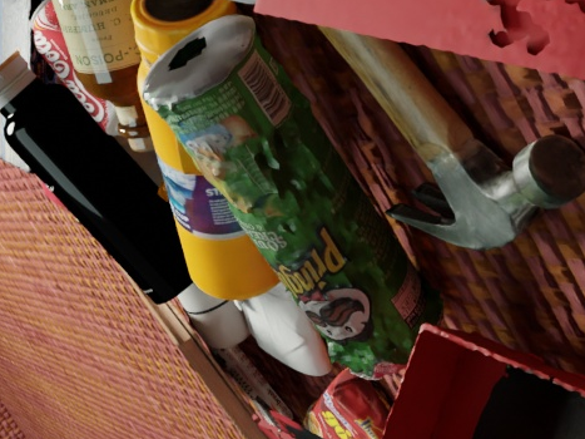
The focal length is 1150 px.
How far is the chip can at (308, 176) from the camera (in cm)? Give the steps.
Edge pixels: (180, 40), (409, 359)
True size across the line of sight ≈ 21.9 cm
Size in the image = √((409 − 180)² + (359 − 40)²) = 393 px
Depth = focal length × true size ÷ size in the image = 1150 × 21.9 ÷ 393 = 64.1 cm
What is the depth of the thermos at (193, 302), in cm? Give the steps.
Edge pixels: (116, 136), (234, 347)
True size across the line of sight ≈ 19.4 cm
Size in the image = √((234 − 116)² + (347 − 136)²) = 242 px
Depth = focal length × true size ÷ size in the image = 1150 × 19.4 ÷ 242 = 92.2 cm
